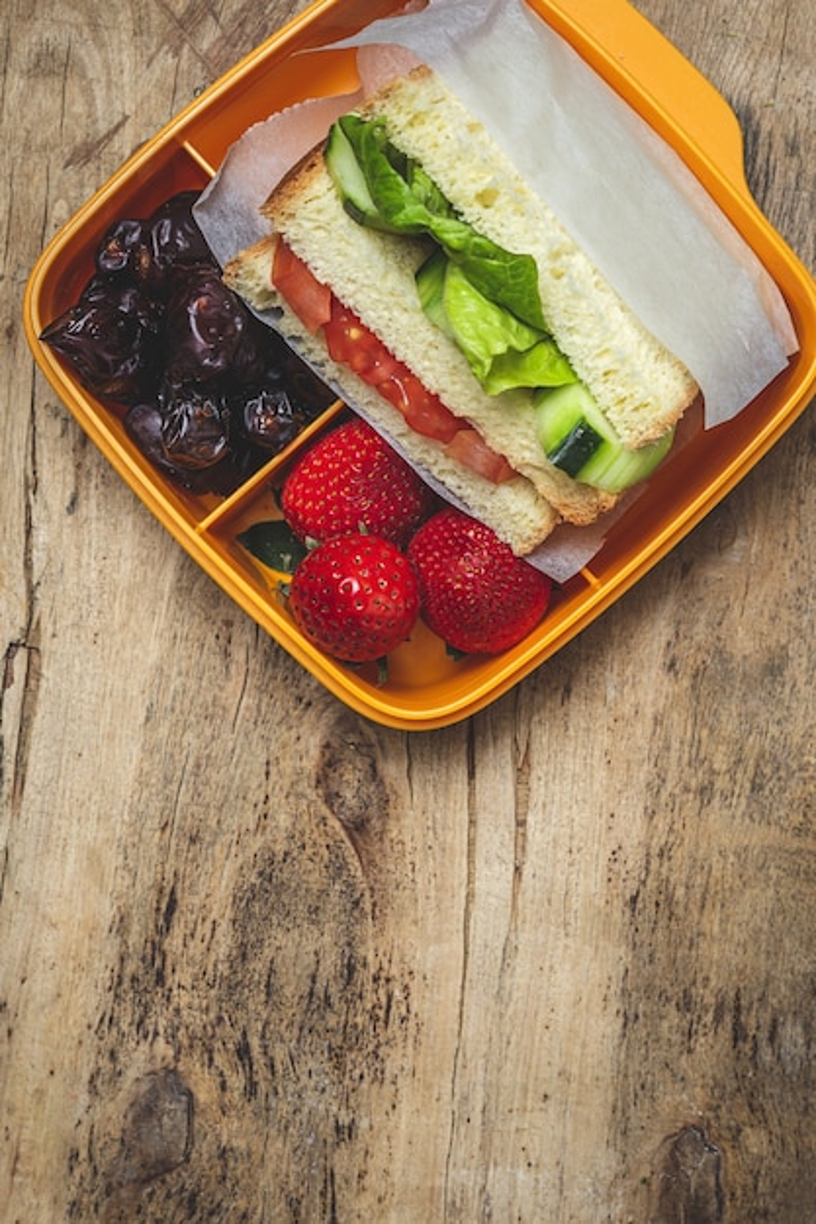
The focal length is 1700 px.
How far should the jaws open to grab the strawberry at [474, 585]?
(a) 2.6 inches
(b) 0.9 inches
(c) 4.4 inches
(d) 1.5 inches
d
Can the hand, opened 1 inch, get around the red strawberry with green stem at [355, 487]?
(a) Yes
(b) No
b
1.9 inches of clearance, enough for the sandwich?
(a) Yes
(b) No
b
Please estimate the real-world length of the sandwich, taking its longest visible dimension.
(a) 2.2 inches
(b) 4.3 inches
b
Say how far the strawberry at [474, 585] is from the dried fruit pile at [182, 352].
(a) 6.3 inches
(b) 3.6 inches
b
